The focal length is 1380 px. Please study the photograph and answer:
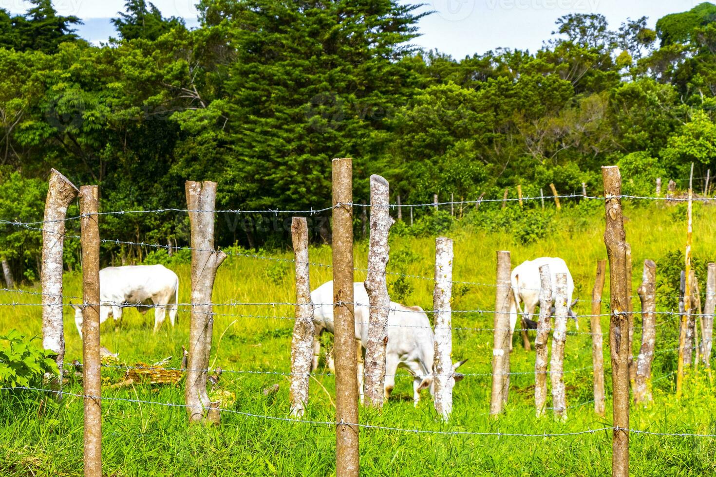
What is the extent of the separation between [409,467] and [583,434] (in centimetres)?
212

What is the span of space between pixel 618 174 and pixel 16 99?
136ft

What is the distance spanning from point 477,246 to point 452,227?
17.0ft

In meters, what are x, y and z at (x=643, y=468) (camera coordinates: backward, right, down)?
(-9.34, 1.94, 1.56)

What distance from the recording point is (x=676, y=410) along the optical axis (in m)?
13.8

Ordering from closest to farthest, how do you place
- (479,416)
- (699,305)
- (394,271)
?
(479,416)
(699,305)
(394,271)

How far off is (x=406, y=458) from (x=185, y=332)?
1498 centimetres

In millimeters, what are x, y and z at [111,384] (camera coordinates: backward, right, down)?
(-12047, -2151, 1279)

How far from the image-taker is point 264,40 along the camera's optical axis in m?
45.1

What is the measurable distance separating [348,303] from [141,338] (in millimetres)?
15694

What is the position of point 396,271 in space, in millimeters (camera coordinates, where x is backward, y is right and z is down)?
(-30203, 848, 720)

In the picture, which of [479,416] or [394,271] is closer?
[479,416]

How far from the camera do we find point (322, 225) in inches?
1841

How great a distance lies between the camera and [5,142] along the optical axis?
2184 inches

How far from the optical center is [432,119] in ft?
194

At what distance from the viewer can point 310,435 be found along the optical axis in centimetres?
1000

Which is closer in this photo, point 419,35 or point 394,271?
point 394,271

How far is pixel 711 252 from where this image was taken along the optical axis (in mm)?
29453

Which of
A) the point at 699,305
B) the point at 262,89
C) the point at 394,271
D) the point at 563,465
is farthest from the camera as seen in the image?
the point at 262,89

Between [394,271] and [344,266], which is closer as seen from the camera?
[344,266]

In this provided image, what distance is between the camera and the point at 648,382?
15.0 m

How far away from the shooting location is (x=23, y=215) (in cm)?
4334

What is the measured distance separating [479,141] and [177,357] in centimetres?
4362
